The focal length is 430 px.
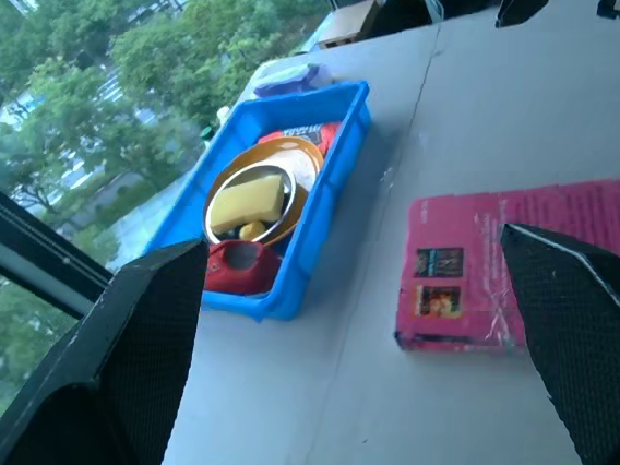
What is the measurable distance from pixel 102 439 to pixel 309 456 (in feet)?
1.14

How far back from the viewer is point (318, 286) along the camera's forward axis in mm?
479

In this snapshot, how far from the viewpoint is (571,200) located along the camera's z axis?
1.220ft

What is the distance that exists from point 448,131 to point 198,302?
0.50m

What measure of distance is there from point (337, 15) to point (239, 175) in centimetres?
65.3

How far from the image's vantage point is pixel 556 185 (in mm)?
416

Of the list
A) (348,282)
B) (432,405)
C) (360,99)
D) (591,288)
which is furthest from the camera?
(360,99)

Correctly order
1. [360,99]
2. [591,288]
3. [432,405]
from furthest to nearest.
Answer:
[360,99], [432,405], [591,288]

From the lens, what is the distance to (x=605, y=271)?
70 mm

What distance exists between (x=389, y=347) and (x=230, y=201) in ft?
0.93

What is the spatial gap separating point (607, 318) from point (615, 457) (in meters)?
0.02

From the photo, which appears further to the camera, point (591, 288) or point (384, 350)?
point (384, 350)

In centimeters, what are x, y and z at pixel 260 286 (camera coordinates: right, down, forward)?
(-5.5, 6.0, 48.5)

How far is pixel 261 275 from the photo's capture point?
0.48 meters

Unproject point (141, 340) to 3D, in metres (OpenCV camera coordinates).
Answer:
(-0.026, 0.017, 0.068)

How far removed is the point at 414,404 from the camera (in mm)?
352

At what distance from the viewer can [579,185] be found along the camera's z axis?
378 mm

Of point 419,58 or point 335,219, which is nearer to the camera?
point 335,219

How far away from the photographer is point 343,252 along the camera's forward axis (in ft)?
1.62

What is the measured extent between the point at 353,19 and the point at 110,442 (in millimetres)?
1063

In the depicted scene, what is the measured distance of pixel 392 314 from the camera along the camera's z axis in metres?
0.41

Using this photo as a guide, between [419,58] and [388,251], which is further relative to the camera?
[419,58]

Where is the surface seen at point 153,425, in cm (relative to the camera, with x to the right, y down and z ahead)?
(-2.6, 3.2, 7.1)
